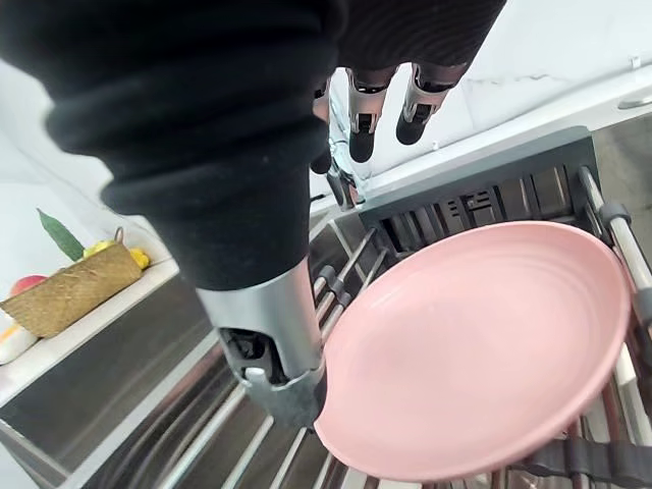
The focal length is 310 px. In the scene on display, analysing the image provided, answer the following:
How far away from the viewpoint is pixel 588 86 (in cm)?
31.6

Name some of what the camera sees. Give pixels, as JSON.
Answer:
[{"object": "plate", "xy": [478, 357]}]

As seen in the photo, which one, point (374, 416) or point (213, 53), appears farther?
point (374, 416)

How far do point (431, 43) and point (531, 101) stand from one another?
381 mm

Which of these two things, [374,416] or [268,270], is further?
[374,416]

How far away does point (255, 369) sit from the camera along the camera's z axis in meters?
0.071

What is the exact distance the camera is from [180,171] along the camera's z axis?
1.83 inches

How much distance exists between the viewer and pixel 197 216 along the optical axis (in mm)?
50

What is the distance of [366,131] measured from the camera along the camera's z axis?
0.632 feet

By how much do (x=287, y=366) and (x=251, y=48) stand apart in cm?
6.2

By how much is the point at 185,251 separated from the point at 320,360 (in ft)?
0.146

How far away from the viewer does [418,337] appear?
0.242m

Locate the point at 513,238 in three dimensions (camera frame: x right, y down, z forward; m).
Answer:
(0.144, -0.013, 0.227)

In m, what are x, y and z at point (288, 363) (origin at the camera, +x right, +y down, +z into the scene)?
(-0.007, 0.025, 0.072)

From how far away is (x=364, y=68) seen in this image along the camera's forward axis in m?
0.073

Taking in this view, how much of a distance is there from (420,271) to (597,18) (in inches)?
11.96

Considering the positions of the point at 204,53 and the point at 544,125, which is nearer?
the point at 204,53

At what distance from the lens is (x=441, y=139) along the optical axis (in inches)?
16.68
